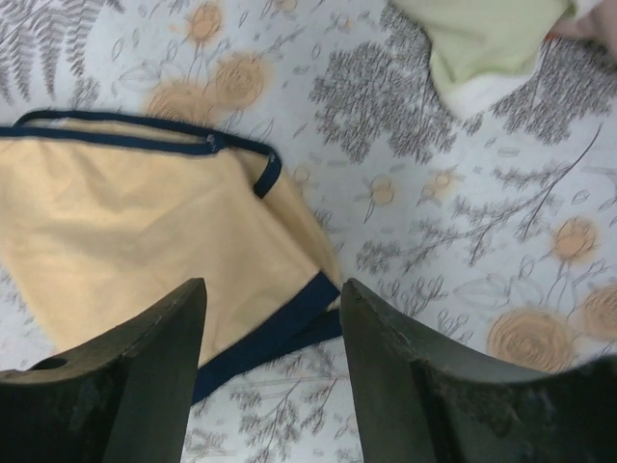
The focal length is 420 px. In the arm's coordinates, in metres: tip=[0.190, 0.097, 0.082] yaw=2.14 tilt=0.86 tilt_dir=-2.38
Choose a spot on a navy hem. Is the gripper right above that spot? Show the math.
Navy hem: pixel (288, 332)
Going straight down, the gripper lands at: (300, 267)
Offset right in the image ≈ -0.007 m
Offset up in the image ≈ -0.033 m
Image right, in the arm's axes = (cos(yaw), sin(yaw)) = (cos(2.14), sin(2.14)) = (-0.539, 0.842)
Image up, in the arm's axes = (-sin(yaw), cos(yaw)) = (-0.842, -0.539)
Move = offset right × image right + offset up × image up = -0.007 × (-0.539, 0.842) + (-0.033) × (-0.842, -0.539) = (0.032, 0.012) m
Goal = tip + move = (0.190, 0.097) + (0.032, 0.012) = (0.222, 0.109) m
Distance to move = √(0.032² + 0.012²) = 0.034 m
Lined up (within 0.02 m)? 0.034 ≥ 0.02, so no
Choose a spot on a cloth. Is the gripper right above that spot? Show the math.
Cloth: pixel (118, 204)
Going straight down, the gripper lands at: (300, 267)
Offset right in the image ≈ -0.106 m
Offset up in the image ≈ 0.033 m
Image right, in the arm's axes = (cos(yaw), sin(yaw)) = (cos(2.14), sin(2.14)) = (-0.539, 0.842)
Image up, in the arm's axes = (-sin(yaw), cos(yaw)) = (-0.842, -0.539)
Move = offset right × image right + offset up × image up = -0.106 × (-0.539, 0.842) + 0.033 × (-0.842, -0.539) = (0.029, -0.107) m
Goal = tip + move = (0.190, 0.097) + (0.029, -0.107) = (0.219, -0.010) m
Distance to move = √(0.029² + (-0.107)²) = 0.111 m
Lined up (within 0.02 m)? 0.111 ≥ 0.02, so no
